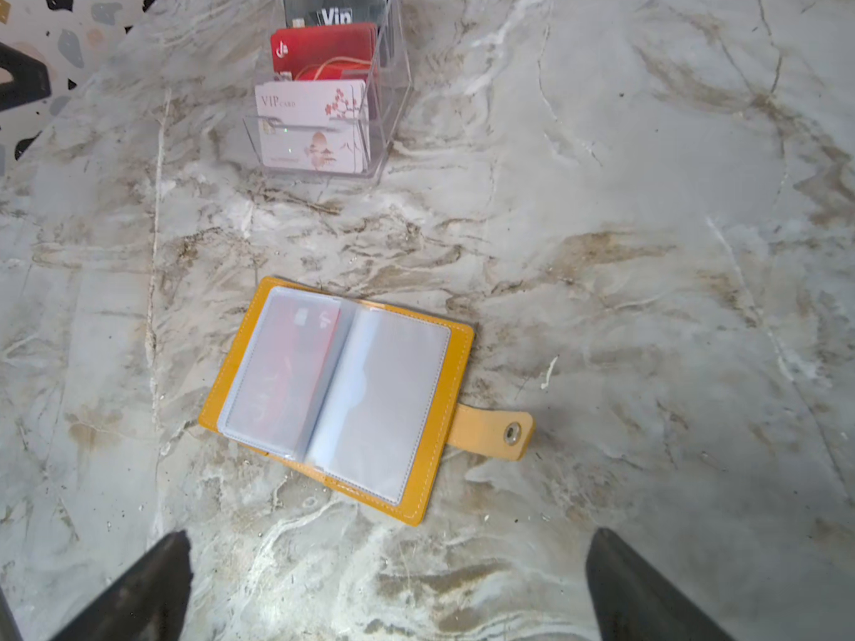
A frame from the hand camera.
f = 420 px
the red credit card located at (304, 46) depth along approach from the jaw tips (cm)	29.3
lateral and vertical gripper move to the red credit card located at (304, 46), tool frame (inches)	left 2.3 / up 4.4
